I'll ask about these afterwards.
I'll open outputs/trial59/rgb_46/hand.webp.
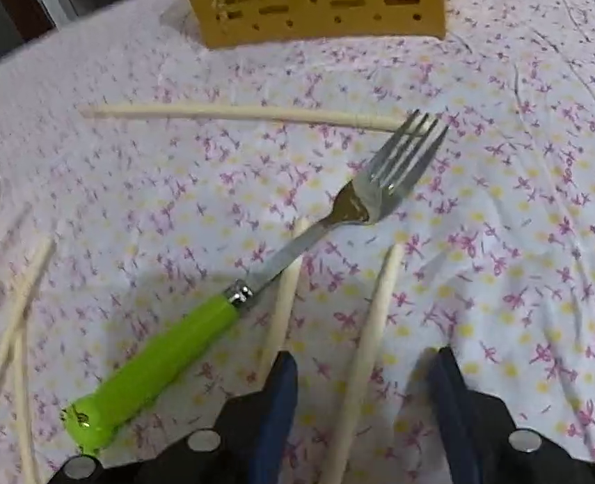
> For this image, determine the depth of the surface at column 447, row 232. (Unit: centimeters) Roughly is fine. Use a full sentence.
The surface at column 447, row 232 is at a depth of 14 cm.
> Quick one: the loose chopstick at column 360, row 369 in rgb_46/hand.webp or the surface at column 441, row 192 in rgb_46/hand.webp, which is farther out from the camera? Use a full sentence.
When the surface at column 441, row 192 in rgb_46/hand.webp and the loose chopstick at column 360, row 369 in rgb_46/hand.webp are compared by camera distance, the farther is the surface at column 441, row 192 in rgb_46/hand.webp.
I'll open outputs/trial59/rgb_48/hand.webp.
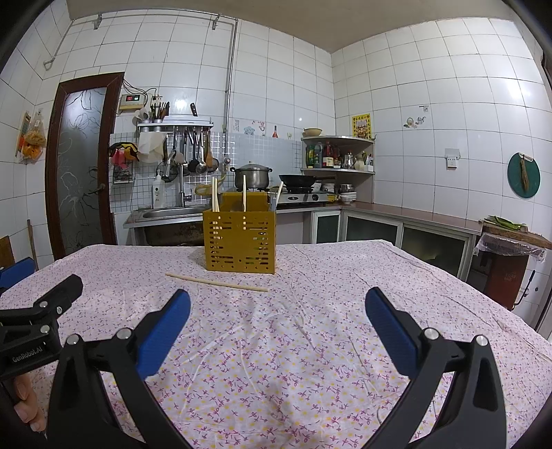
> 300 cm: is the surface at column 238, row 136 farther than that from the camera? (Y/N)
N
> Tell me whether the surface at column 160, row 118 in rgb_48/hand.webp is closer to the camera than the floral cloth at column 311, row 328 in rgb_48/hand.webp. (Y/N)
N
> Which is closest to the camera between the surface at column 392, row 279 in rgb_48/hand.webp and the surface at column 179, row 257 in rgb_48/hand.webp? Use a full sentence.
Looking at the surface at column 392, row 279 in rgb_48/hand.webp and the surface at column 179, row 257 in rgb_48/hand.webp, the camera sits closer to the surface at column 392, row 279 in rgb_48/hand.webp.
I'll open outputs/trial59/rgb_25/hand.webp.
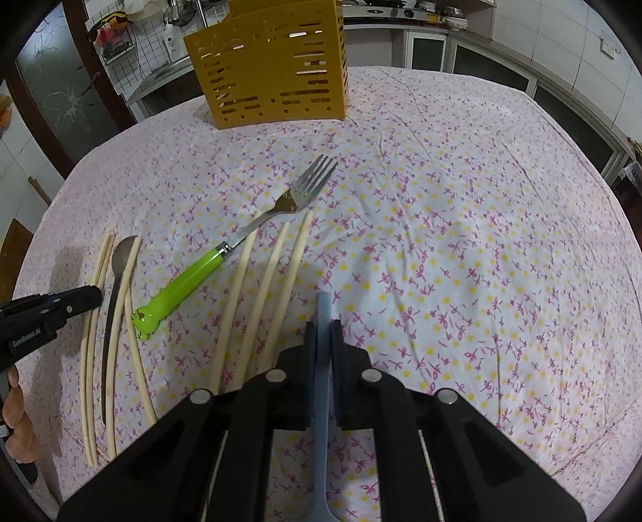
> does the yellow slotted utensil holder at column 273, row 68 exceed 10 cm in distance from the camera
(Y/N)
Y
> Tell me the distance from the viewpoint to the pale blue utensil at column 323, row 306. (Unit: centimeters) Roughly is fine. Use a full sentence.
Looking through the camera, the pale blue utensil at column 323, row 306 is about 13 cm away.
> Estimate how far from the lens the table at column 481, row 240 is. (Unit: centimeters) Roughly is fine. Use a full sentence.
The photo places the table at column 481, row 240 at a depth of 14 cm.
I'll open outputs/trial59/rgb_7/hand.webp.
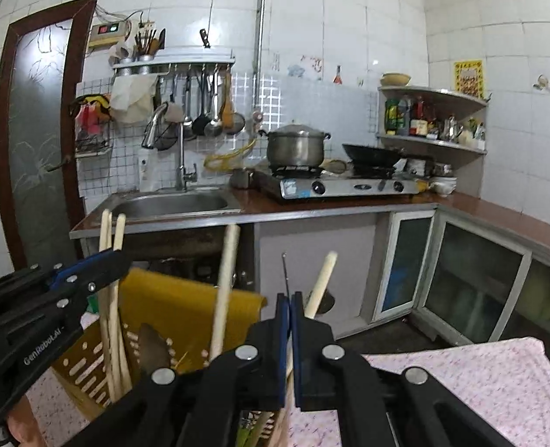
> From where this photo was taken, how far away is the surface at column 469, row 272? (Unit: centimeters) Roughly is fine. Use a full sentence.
In camera coordinates, the surface at column 469, row 272 has a depth of 100 cm.
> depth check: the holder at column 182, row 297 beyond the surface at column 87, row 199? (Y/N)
N
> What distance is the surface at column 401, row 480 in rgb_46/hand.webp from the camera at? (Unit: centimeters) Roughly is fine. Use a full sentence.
The camera's distance to the surface at column 401, row 480 in rgb_46/hand.webp comes out to 10 cm.
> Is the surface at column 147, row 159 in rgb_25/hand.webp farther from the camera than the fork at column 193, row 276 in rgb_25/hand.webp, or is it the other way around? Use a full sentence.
Comparing how far the surface at column 147, row 159 in rgb_25/hand.webp and the fork at column 193, row 276 in rgb_25/hand.webp are from the camera, the farther is the surface at column 147, row 159 in rgb_25/hand.webp.
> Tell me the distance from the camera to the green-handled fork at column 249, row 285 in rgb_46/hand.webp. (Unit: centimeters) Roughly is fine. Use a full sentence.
The z-distance from the camera to the green-handled fork at column 249, row 285 in rgb_46/hand.webp is 15 cm.
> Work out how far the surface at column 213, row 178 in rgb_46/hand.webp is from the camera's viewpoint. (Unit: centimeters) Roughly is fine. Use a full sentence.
The distance from the camera to the surface at column 213, row 178 in rgb_46/hand.webp is 18 cm.
